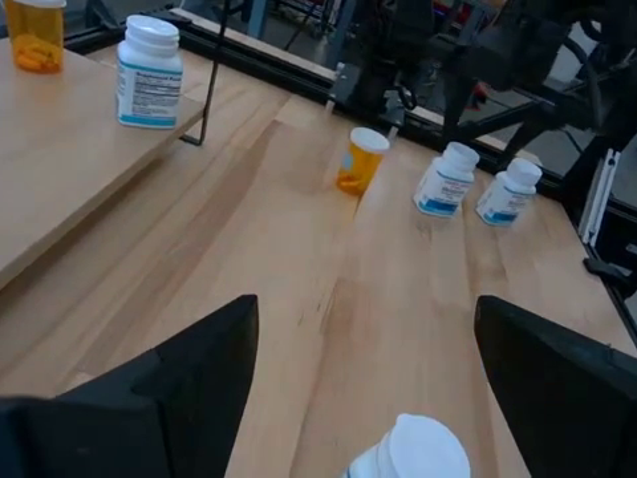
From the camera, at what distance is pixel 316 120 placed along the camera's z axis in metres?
0.631

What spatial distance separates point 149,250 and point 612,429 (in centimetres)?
33.2

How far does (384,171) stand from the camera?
0.575 meters

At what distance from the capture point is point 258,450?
0.824 ft

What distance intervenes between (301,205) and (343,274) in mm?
100

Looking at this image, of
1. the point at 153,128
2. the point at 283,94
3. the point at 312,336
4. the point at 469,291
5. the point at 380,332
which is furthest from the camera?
the point at 283,94

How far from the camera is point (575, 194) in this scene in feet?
2.210

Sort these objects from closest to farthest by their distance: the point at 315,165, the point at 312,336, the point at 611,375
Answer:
1. the point at 611,375
2. the point at 312,336
3. the point at 315,165

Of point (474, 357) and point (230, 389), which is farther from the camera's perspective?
point (474, 357)

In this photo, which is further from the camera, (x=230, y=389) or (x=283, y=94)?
(x=283, y=94)

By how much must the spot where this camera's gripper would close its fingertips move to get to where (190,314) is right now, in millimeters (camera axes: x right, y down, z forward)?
(-105, 33, 200)

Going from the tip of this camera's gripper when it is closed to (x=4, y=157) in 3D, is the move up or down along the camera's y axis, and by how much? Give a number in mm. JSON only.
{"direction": "up", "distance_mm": 77}

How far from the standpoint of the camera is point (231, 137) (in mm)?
516

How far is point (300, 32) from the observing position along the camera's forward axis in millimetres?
3147

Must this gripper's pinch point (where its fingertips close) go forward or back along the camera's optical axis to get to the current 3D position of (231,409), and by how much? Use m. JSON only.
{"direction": "back", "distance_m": 0.022}

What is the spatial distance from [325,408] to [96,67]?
401 millimetres

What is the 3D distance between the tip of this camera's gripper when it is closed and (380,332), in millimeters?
252

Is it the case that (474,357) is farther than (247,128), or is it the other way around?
(247,128)

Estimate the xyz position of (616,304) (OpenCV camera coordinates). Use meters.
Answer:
(0.366, 0.081, 0.509)

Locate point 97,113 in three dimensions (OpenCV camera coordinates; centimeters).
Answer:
(-19.2, -10.9, 38.1)

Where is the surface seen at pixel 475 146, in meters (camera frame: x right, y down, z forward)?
(0.260, -0.152, 0.700)

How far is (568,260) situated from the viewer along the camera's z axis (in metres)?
0.553

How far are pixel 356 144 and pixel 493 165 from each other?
0.315 metres

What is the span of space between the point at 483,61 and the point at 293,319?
0.277m

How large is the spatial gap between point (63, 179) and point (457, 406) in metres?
0.329

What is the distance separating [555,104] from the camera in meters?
0.393

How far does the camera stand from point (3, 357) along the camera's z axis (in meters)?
0.247
